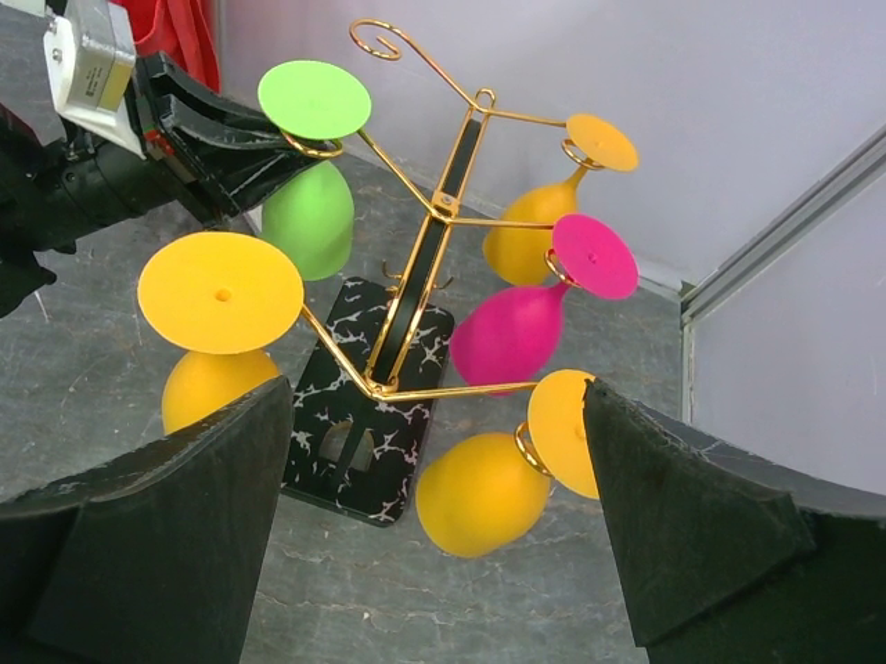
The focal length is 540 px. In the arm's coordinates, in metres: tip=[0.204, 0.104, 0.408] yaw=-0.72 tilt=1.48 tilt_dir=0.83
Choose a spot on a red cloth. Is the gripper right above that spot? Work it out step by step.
Red cloth: at (173, 26)
Going straight down, the gripper lands at: (310, 598)
Error right in the image ~ -0.170 m
Error up in the image ~ 0.341 m
Image right, in the arm's axes = (cos(yaw), sin(yaw)) = (cos(-0.72), sin(-0.72)) = (0.752, -0.659)
Image up, in the arm's axes = (-sin(yaw), cos(yaw)) = (0.659, 0.752)
Move = error right * image right + error up * image up = -0.170 * (0.752, -0.659) + 0.341 * (0.659, 0.752) = (0.097, 0.368) m
New position = tip + move = (0.204, 0.104) + (0.097, 0.368) = (0.301, 0.472) m
Distance to move = sqrt(0.097**2 + 0.368**2) = 0.381 m
Lined up (within 0.02 m)? 0.381 >= 0.02, so no
